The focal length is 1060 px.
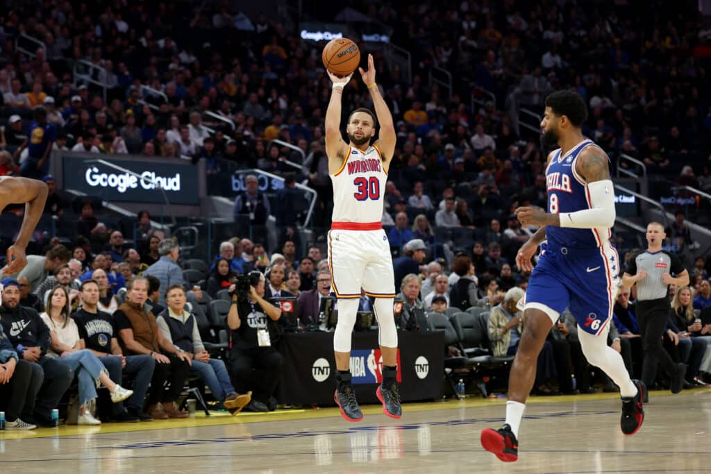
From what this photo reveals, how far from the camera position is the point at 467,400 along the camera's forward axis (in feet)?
48.8

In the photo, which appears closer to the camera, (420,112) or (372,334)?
(372,334)

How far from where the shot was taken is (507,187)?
78.6 ft

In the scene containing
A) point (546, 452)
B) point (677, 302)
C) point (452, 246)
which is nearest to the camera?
point (546, 452)

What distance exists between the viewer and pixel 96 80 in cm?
2214

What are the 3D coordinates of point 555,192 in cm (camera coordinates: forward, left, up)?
(711, -134, 30)

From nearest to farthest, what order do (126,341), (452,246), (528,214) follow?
(528,214)
(126,341)
(452,246)

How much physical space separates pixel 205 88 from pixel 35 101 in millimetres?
4967

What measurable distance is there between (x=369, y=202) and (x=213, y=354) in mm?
5807

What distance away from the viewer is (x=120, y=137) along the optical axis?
1953 centimetres

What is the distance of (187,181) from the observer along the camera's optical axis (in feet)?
65.2

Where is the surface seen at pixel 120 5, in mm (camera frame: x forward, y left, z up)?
(25141, 5568, 5478)

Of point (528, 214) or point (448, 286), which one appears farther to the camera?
point (448, 286)

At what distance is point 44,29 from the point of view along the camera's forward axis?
2239cm

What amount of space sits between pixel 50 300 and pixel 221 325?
3023mm

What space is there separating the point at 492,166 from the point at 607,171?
18094mm

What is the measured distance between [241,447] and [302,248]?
931 cm

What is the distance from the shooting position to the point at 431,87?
29.0 m

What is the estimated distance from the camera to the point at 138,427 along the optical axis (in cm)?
1116

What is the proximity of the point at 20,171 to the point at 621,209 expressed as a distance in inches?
575

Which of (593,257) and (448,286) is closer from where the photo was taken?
(593,257)

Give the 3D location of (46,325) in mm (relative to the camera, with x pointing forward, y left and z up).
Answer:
(11562, 3363, -968)

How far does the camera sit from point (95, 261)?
45.4 feet
